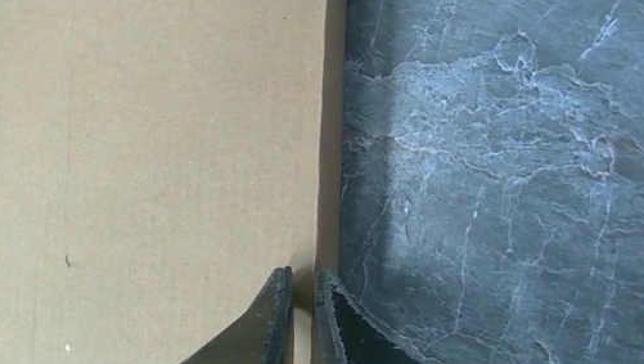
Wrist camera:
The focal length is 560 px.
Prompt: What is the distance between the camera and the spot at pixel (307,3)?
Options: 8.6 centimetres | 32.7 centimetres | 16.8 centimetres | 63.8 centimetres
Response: 16.8 centimetres

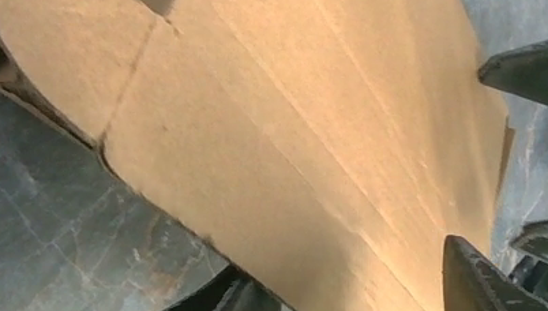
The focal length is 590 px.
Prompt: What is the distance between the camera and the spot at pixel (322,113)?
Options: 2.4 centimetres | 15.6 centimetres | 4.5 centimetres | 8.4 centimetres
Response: 15.6 centimetres

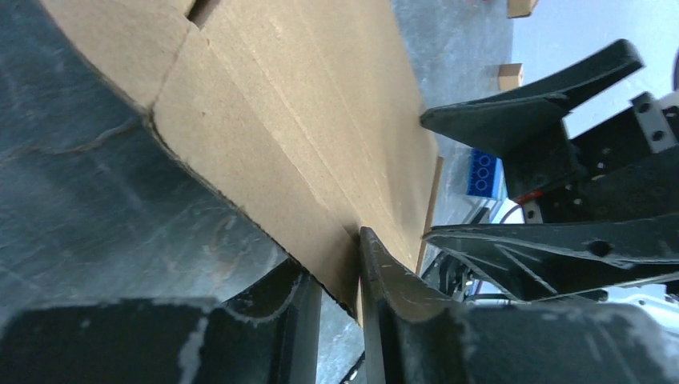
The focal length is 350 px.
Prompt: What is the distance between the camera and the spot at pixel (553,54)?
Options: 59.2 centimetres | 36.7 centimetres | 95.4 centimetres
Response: 59.2 centimetres

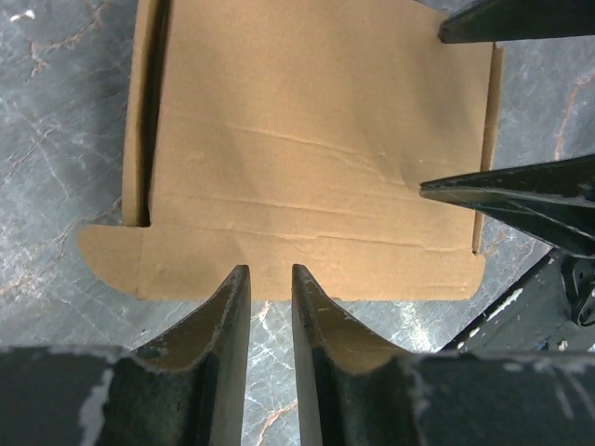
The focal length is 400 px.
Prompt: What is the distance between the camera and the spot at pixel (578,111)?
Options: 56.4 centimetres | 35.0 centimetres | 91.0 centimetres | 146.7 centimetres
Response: 35.0 centimetres

